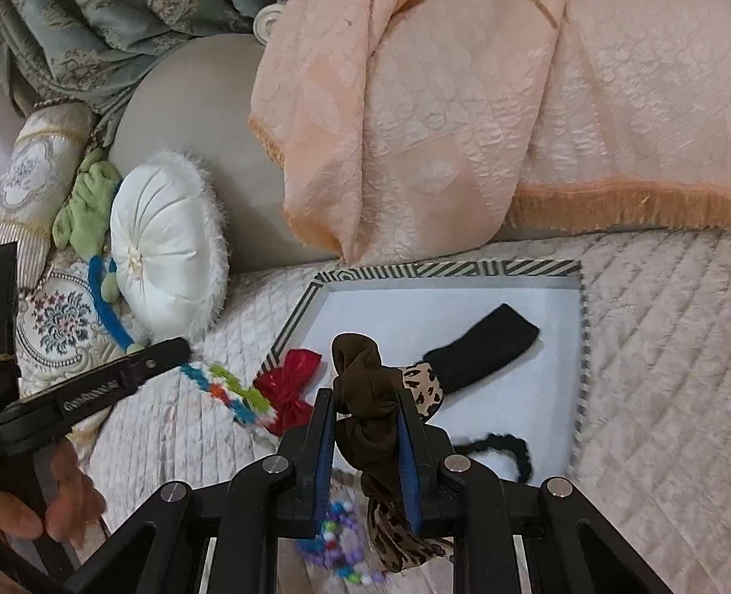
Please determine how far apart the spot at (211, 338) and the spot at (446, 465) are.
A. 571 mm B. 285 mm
A
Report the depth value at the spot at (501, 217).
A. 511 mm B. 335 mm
B
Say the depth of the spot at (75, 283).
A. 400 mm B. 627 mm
B
